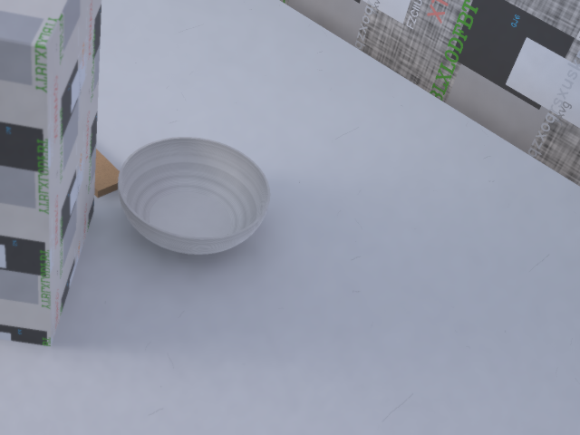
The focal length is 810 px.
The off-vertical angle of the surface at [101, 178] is 90°.
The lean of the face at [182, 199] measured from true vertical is 90°.
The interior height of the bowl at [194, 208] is 3 centimetres.
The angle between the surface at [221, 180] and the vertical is 45°.
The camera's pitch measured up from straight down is 48°.
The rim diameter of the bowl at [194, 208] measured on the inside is 10 centimetres.
